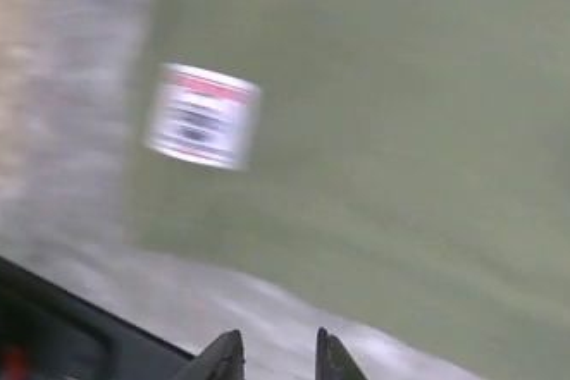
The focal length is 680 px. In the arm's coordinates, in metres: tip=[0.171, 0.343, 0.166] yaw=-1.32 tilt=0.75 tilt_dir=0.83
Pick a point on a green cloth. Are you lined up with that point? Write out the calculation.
Green cloth: at (546, 152)
Spot straight below the gripper: (462, 225)
Gap right in the picture ≈ 0.031 m
Gap up in the picture ≈ 0.031 m
Picture right, in the arm's axes = (cos(yaw), sin(yaw)) = (cos(-1.32), sin(-1.32)) = (0.248, -0.969)
Picture up, in the arm's axes = (-sin(yaw), cos(yaw)) = (0.969, 0.248)
Move = gap right × picture right + gap up × picture up = 0.031 × (0.248, -0.969) + 0.031 × (0.969, 0.248) = (0.038, -0.022) m
Goal = tip + move = (0.171, 0.343) + (0.038, -0.022) = (0.209, 0.321) m
Distance to move = √(0.038² + (-0.022)²) = 0.044 m
Lined up (within 0.02 m)? 0.044 ≥ 0.02, so no
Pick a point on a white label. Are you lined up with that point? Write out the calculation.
White label: at (205, 117)
Spot straight below the gripper: (462, 225)
Gap right in the picture ≈ -0.126 m
Gap up in the picture ≈ 0.041 m
Picture right, in the arm's axes = (cos(yaw), sin(yaw)) = (cos(-1.32), sin(-1.32)) = (0.248, -0.969)
Picture up, in the arm's axes = (-sin(yaw), cos(yaw)) = (0.969, 0.248)
Move = gap right × picture right + gap up × picture up = -0.126 × (0.248, -0.969) + 0.041 × (0.969, 0.248) = (0.008, 0.132) m
Goal = tip + move = (0.171, 0.343) + (0.008, 0.132) = (0.179, 0.475) m
Distance to move = √(0.008² + 0.132²) = 0.132 m
Lined up (within 0.02 m)? 0.132 ≥ 0.02, so no
